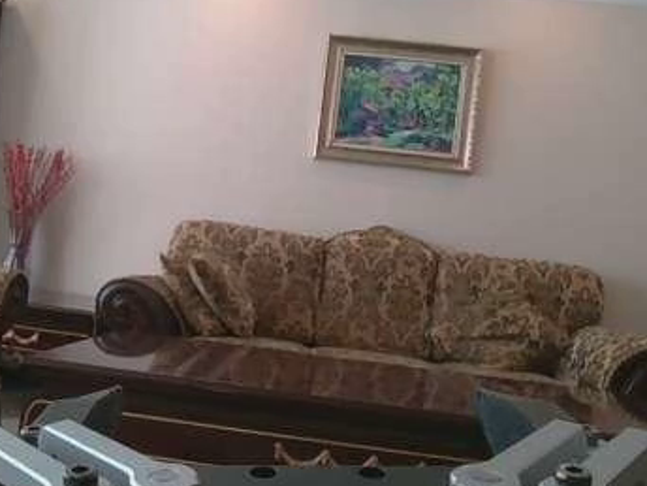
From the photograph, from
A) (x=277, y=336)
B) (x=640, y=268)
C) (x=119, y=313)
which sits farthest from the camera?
(x=640, y=268)

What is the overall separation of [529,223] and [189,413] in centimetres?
252.4

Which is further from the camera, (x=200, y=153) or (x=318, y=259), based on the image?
(x=200, y=153)

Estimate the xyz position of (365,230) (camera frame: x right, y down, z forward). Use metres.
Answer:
(0.200, -0.061, 3.654)

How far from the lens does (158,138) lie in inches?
150.70

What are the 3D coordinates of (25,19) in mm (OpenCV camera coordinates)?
(-1625, -1217, 3865)

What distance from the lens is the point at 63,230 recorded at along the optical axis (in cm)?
380.9

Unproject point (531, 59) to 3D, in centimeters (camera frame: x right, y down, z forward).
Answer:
(104.7, -93.4, 381.3)

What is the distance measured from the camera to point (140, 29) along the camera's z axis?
3.854 metres

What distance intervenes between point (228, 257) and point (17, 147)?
122.6 centimetres

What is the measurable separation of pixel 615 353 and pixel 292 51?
6.989 feet

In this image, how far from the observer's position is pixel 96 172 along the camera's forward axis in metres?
3.823

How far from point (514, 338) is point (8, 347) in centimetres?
213.7

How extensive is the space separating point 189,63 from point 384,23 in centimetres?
104.2

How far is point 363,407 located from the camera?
5.471 ft

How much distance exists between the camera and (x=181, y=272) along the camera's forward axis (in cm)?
304.5

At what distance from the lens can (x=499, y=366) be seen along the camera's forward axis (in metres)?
3.208

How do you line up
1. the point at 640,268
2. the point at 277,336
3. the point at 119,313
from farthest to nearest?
the point at 640,268, the point at 277,336, the point at 119,313

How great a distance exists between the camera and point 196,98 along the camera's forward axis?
3.834 m

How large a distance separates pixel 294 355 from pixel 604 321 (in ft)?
6.586

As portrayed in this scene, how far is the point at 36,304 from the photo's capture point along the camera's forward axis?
2994mm

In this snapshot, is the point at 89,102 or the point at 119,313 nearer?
the point at 119,313

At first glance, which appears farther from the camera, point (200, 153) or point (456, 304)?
point (200, 153)
